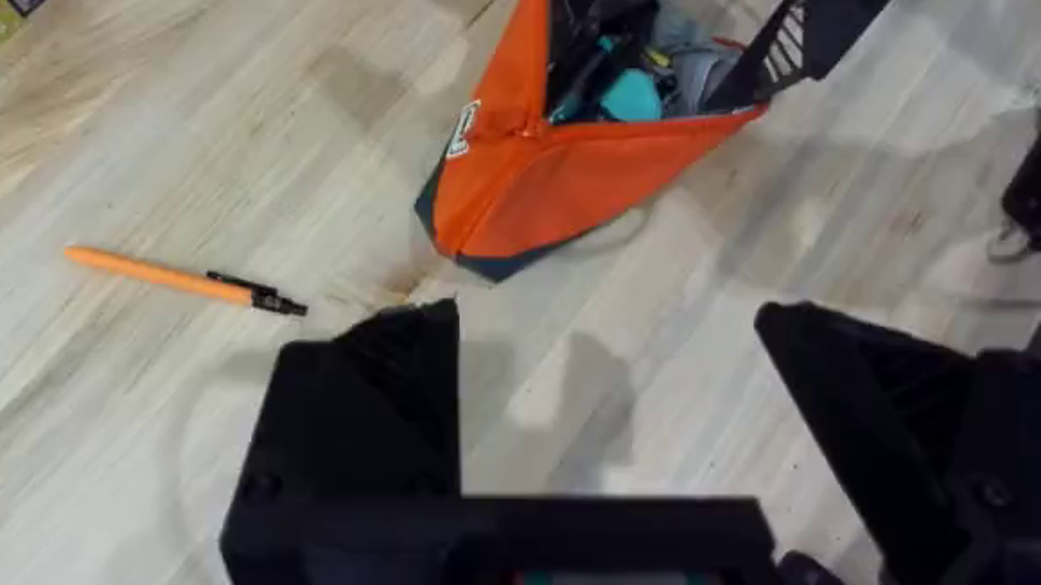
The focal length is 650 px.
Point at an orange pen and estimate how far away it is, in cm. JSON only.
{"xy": [221, 288], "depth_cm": 39.3}
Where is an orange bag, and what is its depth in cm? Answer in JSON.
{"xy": [532, 180], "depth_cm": 34.8}
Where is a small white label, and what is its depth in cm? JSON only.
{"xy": [460, 146], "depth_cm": 38.7}
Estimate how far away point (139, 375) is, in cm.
38.6
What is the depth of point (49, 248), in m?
0.393
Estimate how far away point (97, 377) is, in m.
0.383
